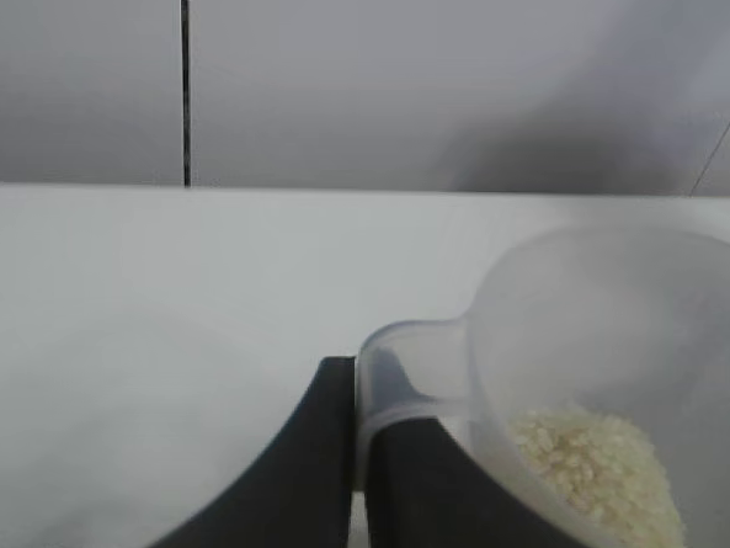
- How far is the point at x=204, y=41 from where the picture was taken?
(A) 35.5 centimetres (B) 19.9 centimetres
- A
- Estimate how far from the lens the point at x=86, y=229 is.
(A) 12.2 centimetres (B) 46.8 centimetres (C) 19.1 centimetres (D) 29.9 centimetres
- D
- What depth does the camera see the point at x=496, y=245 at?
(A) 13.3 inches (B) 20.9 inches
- A
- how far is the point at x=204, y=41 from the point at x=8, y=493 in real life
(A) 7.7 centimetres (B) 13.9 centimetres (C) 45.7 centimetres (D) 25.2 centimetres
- D
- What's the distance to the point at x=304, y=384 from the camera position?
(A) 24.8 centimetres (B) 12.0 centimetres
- A
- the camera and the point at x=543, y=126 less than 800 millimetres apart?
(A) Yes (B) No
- A
